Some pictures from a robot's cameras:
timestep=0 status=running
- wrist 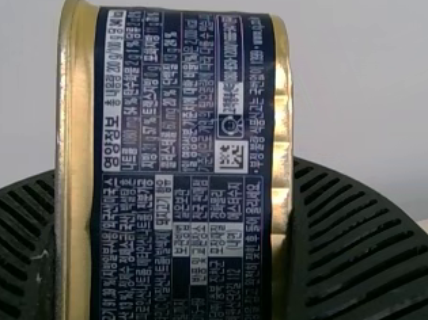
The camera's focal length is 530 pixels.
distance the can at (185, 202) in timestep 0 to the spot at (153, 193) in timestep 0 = 0.6 centimetres
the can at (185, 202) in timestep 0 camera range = 10.3 centimetres
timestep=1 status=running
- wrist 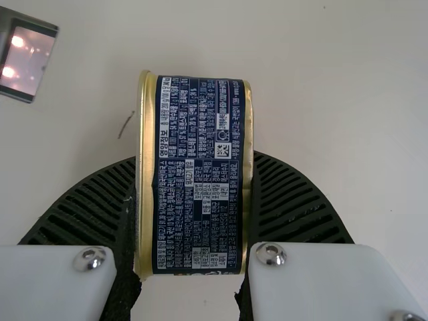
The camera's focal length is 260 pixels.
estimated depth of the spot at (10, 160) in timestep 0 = 42.7 centimetres
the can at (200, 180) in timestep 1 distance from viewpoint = 10.6 centimetres
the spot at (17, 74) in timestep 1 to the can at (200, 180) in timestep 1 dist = 19.0 centimetres
